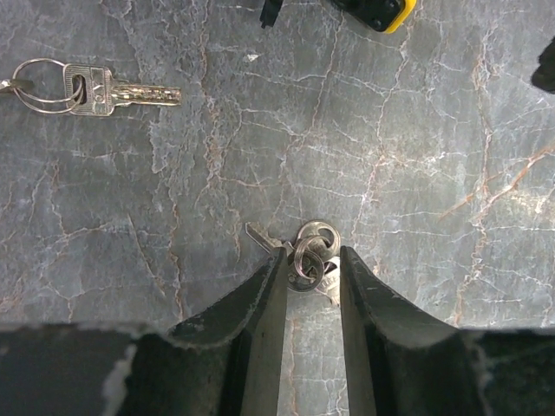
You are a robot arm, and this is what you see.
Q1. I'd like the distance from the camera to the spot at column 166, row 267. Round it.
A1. 16 cm.

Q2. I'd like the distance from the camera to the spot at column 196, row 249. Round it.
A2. 16 cm.

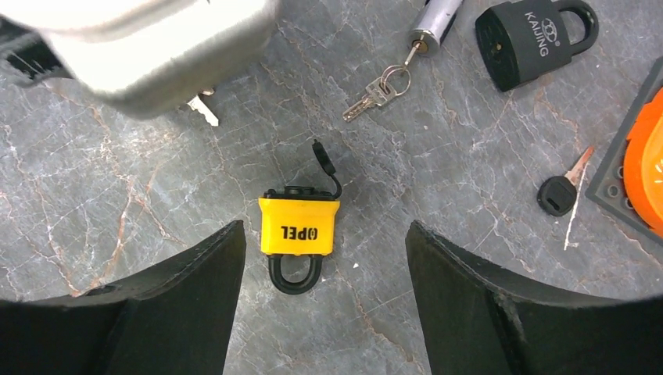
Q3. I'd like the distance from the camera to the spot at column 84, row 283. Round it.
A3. 21 cm.

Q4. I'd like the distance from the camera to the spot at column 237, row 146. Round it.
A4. 23 cm.

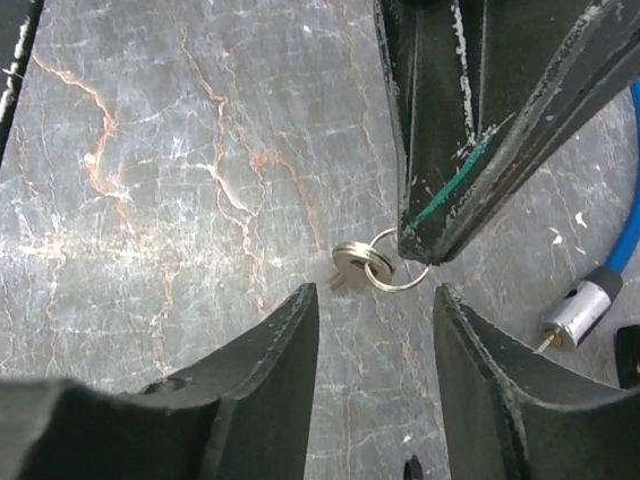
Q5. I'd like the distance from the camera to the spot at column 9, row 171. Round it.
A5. 29 cm.

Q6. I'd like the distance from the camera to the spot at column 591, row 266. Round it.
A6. 30 cm.

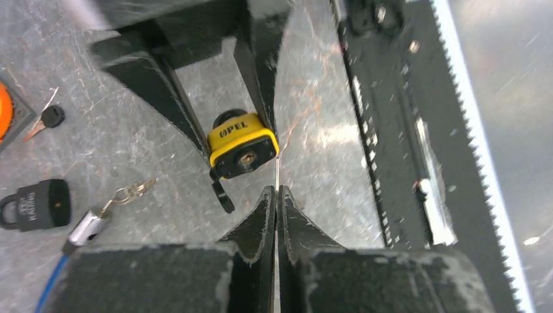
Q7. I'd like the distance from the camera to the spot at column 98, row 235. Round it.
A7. 34 cm.

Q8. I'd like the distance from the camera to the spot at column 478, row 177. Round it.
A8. 31 cm.

